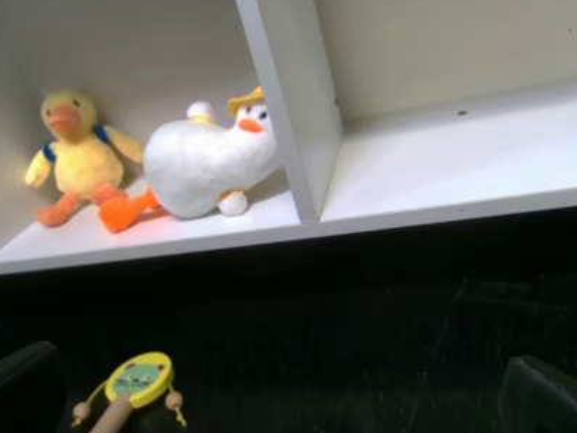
**Pulling a string tight with the yellow plush duck at pixel (91,169) as the anchor and the white plush duck at pixel (206,158) as the far end, which way does it stretch in the image, left or right?**
right

**If a person described the yellow plush duck at pixel (91,169) as being to the left of the white plush duck at pixel (206,158) here, did they get it right?**
yes

